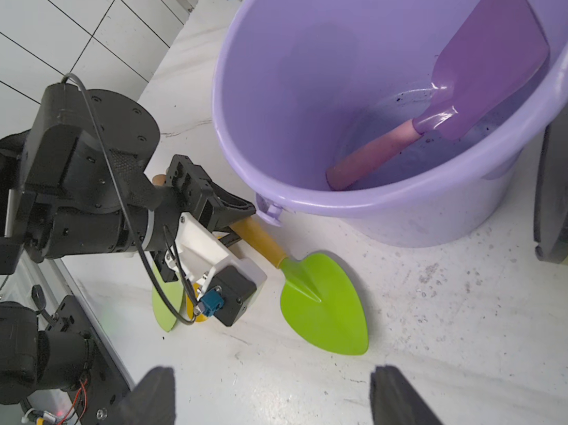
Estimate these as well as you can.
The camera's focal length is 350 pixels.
Q1. Which lateral side of the green trowel at column 319, row 299, as seen in the photo, are the fingertips on?
A1. left

Q2. What horizontal direction, left or right, takes the purple trowel at column 495, row 51 to the lilac bucket at column 344, row 26 in this picture?
A2. left

Q3. The green trowel at column 319, row 299 stays put while the purple trowel at column 495, row 51 is moved to it. Is that move closer to the camera or farther from the camera?
A3. farther

Q4. The pink handle at column 364, row 161 is the target. Which way does the orange-yellow handle at column 251, row 230 have to move in the image to reach it, right or left?
A4. right

Q5. Look at the purple trowel at column 495, row 51. Is the orange-yellow handle at column 251, row 230 farther from the camera than that, or closer?
A5. farther

Q6. Looking at the photo, should the gripper move up or down to increase its distance from the purple trowel at column 495, row 51?
A6. down

